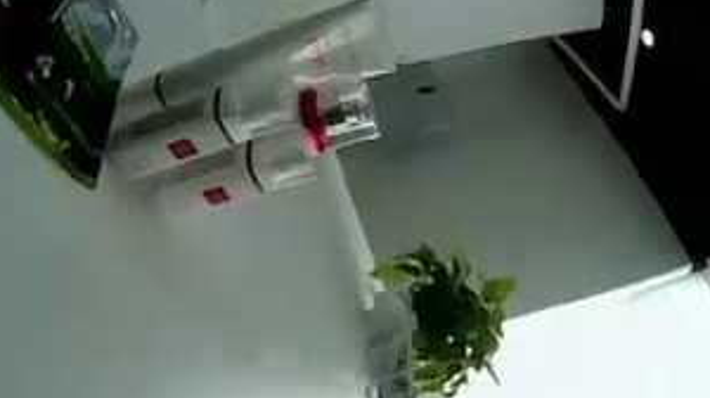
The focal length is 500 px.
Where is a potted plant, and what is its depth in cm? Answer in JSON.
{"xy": [455, 306], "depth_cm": 115.7}
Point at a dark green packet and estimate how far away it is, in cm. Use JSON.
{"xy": [50, 46], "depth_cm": 21.6}
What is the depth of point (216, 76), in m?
0.275
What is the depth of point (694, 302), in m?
2.532
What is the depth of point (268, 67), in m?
0.279
